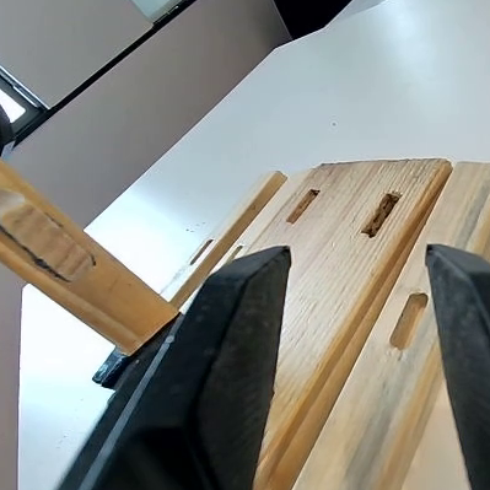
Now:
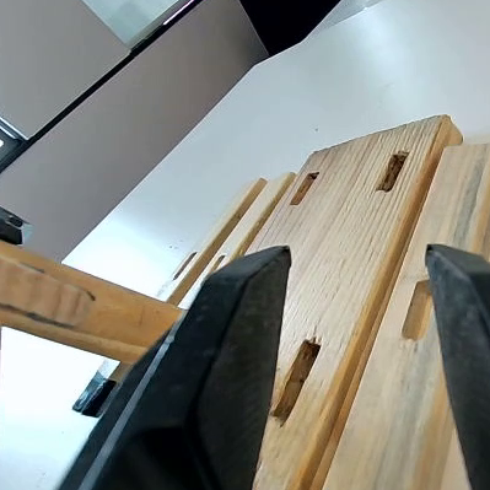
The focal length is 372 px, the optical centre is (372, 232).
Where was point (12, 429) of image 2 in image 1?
[32, 393]
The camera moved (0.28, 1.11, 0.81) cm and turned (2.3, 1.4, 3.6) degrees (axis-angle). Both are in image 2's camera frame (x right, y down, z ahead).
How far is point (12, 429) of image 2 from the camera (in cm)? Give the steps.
In image 1: (32, 393)
Lens distortion: too large to triangulate
Depth by eye ~ 35.6 cm
